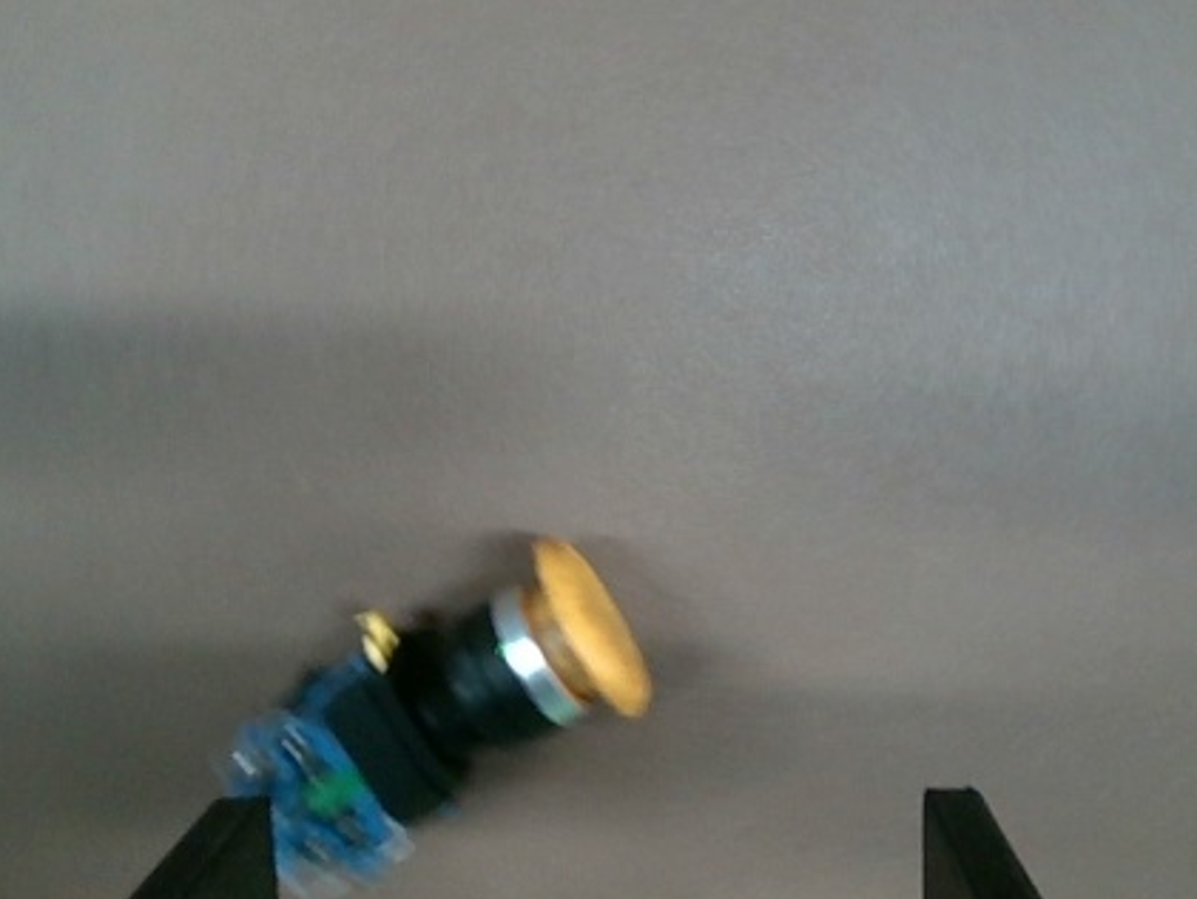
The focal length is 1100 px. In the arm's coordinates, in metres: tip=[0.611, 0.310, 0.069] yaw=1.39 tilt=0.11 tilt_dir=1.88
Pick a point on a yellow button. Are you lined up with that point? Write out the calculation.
Yellow button: at (453, 706)
Going straight down, the gripper lands at: (590, 713)
Gap right in the image ≈ -0.025 m
Gap up in the image ≈ 0.003 m
Image right, in the arm's axes = (cos(yaw), sin(yaw)) = (cos(1.39), sin(1.39)) = (0.180, 0.984)
Image up, in the arm's axes = (-sin(yaw), cos(yaw)) = (-0.984, 0.180)
Move = gap right × image right + gap up × image up = -0.025 × (0.180, 0.984) + 0.003 × (-0.984, 0.180) = (-0.007, -0.024) m
Target = tip + move = (0.611, 0.310) + (-0.007, -0.024) = (0.604, 0.286) m
Length of the move = √((-0.007)² + (-0.024)²) = 0.025 m
Lined up (within 0.02 m)? 0.025 ≥ 0.02, so no
